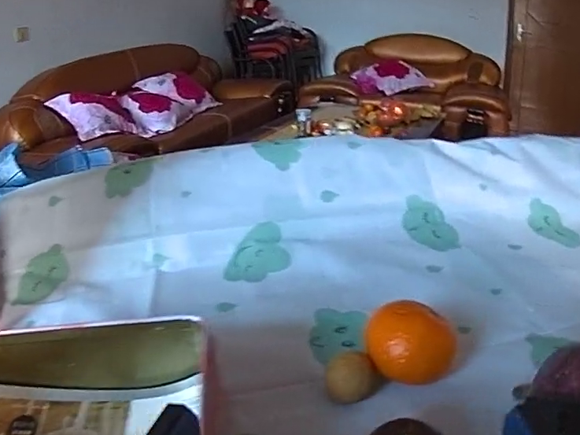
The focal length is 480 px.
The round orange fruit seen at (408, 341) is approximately 46 mm in width.
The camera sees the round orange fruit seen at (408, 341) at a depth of 226 mm.
